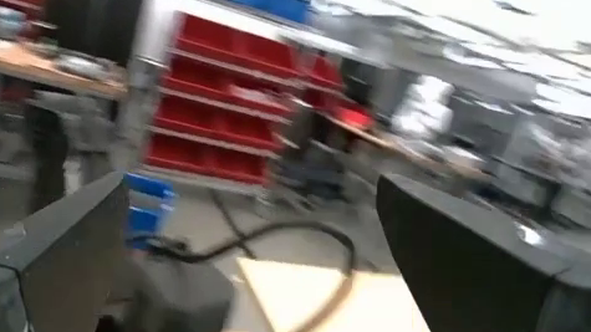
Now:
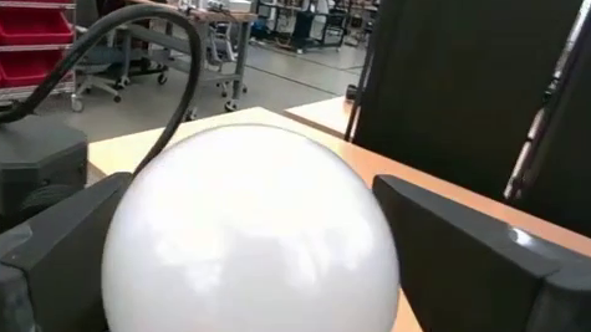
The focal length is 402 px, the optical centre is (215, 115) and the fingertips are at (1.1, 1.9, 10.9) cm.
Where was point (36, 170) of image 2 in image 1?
[188, 316]
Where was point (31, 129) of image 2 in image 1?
[197, 278]
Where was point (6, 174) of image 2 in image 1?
[168, 312]
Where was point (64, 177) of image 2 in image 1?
[205, 328]
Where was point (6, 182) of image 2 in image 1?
[166, 318]
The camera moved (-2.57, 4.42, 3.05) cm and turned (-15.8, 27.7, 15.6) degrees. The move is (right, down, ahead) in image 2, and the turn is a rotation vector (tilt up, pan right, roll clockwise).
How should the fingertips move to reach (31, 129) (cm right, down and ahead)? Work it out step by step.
Same point in image 1: (197, 278)
Lens distortion: small
With the camera's turn undone = (197, 278) rotated by (15.8, -27.7, -15.6) degrees = (27, 197)
Shift in y = 197 - 129 = 68 px
Pixels from centre = 197 - 115 = 82 px
Depth = (focal length * move down - pixels from centre * move ahead) / shift = (402 * 4.42 - 82 * 3.05) / 68 = (1776.84 - 250.1) / 68 = 1526.74 / 68 = 22.5 cm
Right of the camera = (x - centre x) * depth / focal length = (31 - 215) * 22.5 / 402 = -10.3 cm
Down from the camera = (y - centre y) * depth / focal length = (129 - 115) * 22.5 / 402 = 0.8 cm
Offset = (right, down, depth) - fingertips = (-10.3, 0.8, 22.5) - (1.1, 1.9, 10.9) = (-11.4, -1.1, 11.6) cm
Between the fingers? no
